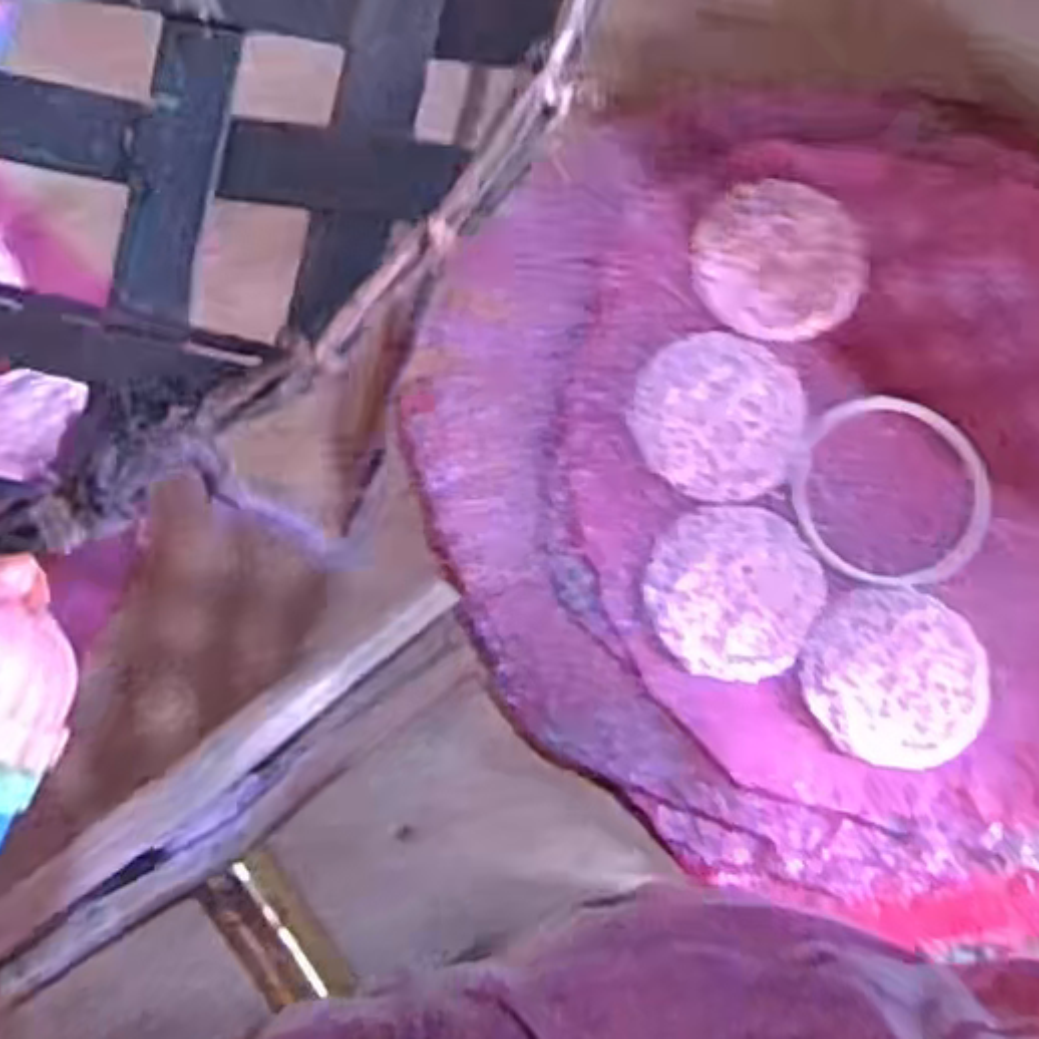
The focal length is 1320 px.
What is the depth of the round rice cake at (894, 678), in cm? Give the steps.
Edge pixels: (798, 678), (990, 678)
True span: about 8.7 cm
Span in the image = 990 - 798 = 192 px
Distance from the camera = focal length * true span / span in the image = 1320 * 8.7 / 192 = 59.8 cm
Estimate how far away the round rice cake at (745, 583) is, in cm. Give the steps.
Edge pixels: (640, 594), (827, 594)
True span: about 8.5 cm
Span in the image = 827 - 640 = 187 px
Distance from the camera = focal length * true span / span in the image = 1320 * 8.5 / 187 = 60.0 cm
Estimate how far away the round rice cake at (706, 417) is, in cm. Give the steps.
Edge pixels: (626, 416), (808, 416)
True span: about 8.6 cm
Span in the image = 808 - 626 = 182 px
Distance from the camera = focal length * true span / span in the image = 1320 * 8.6 / 182 = 62.4 cm
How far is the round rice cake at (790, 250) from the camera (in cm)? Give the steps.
Edge pixels: (689, 260), (868, 260)
True span: about 8.7 cm
Span in the image = 868 - 689 = 179 px
Distance from the camera = focal length * true span / span in the image = 1320 * 8.7 / 179 = 64.2 cm
